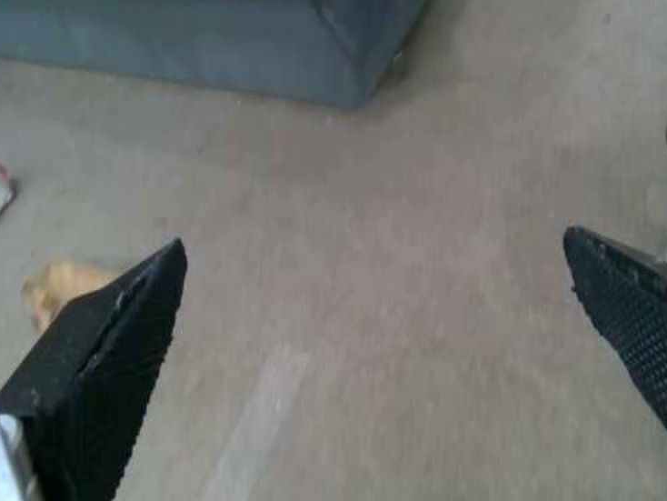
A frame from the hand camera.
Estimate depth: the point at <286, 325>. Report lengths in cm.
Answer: 50.0 cm
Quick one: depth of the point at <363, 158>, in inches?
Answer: 25.0 in
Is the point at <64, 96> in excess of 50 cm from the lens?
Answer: yes
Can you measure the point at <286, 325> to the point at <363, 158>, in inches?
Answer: 9.1 in
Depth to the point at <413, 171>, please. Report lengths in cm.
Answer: 59.9 cm
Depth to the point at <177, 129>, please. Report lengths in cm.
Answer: 77.8 cm
